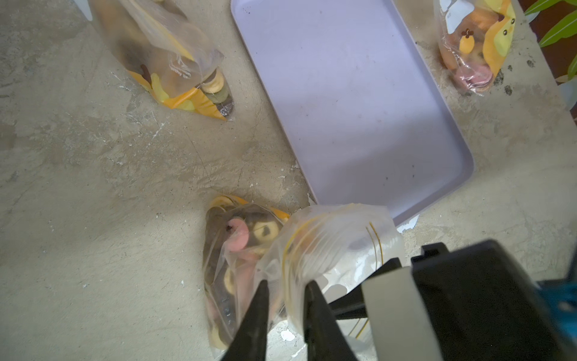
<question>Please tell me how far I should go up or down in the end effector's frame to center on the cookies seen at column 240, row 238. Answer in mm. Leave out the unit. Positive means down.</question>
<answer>56</answer>
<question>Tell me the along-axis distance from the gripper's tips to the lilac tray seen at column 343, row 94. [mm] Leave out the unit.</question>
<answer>266</answer>
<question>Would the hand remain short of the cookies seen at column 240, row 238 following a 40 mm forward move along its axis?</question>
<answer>yes</answer>
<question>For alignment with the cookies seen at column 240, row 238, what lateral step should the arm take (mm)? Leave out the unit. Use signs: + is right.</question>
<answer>-48</answer>
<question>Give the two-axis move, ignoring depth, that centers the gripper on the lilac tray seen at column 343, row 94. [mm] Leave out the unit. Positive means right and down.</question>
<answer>[87, -56]</answer>
